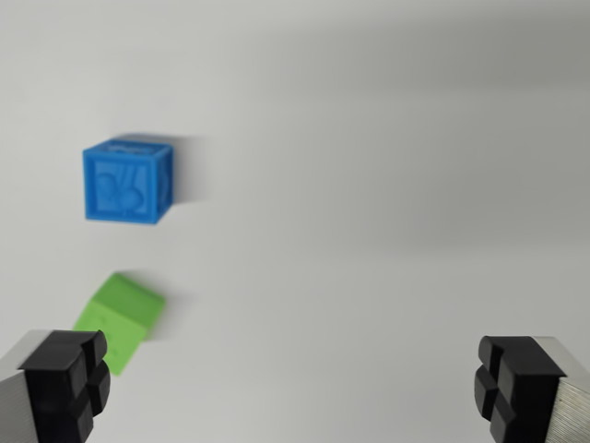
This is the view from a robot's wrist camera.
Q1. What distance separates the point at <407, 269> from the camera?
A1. 44 centimetres

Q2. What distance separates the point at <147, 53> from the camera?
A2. 37 centimetres

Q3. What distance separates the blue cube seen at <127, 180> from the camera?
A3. 36 centimetres

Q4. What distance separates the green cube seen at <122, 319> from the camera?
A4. 39 centimetres

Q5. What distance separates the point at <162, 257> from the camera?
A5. 43 centimetres

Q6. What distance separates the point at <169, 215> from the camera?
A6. 42 centimetres

